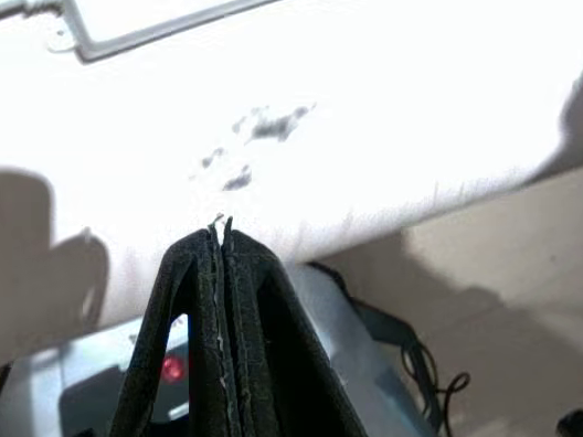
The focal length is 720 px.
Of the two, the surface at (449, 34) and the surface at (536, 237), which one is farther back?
the surface at (536, 237)
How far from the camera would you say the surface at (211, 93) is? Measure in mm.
~292 mm
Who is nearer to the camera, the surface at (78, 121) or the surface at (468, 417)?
the surface at (78, 121)
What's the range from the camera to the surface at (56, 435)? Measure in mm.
~572 mm
